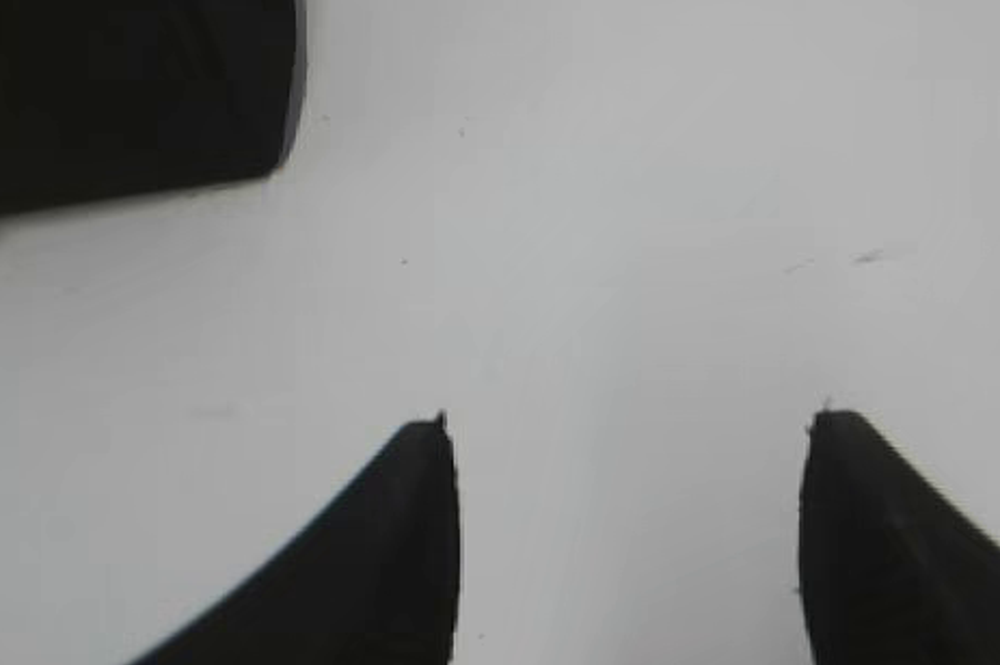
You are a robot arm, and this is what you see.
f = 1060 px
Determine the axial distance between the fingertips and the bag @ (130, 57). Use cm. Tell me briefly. The bag @ (130, 57): 27.4 cm.
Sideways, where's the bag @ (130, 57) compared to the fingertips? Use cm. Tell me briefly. 17.0 cm to the left.
